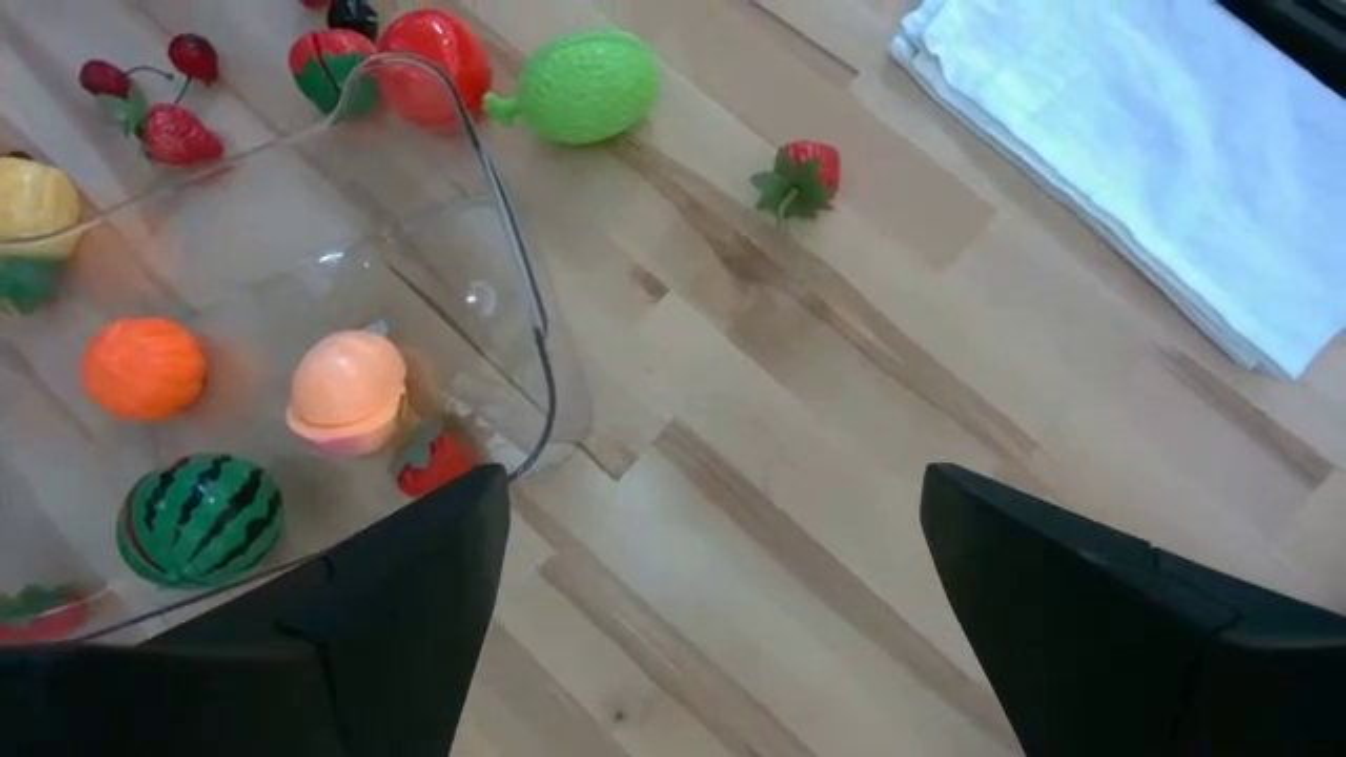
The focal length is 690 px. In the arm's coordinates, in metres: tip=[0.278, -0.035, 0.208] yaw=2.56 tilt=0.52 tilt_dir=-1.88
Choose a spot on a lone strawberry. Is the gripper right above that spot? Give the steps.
Lone strawberry: pixel (800, 173)
Spot straight below the gripper: (763, 479)
Gap right in the picture: about 0.020 m
Gap up in the picture: about 0.137 m
Picture right, in the arm's axes = (cos(yaw), sin(yaw)) = (cos(2.56), sin(2.56)) = (-0.836, 0.549)
Picture up, in the arm's axes = (-sin(yaw), cos(yaw)) = (-0.549, -0.836)
Move = gap right * picture right + gap up * picture up = 0.020 * (-0.836, 0.549) + 0.137 * (-0.549, -0.836) = (-0.092, -0.104) m
Target = tip + move = (0.278, -0.035) + (-0.092, -0.104) = (0.186, -0.139) m
Length of the move = sqrt((-0.092)^2 + (-0.104)^2) = 0.139 m
Lined up (within 0.02 m)? 0.139 >= 0.02, so no
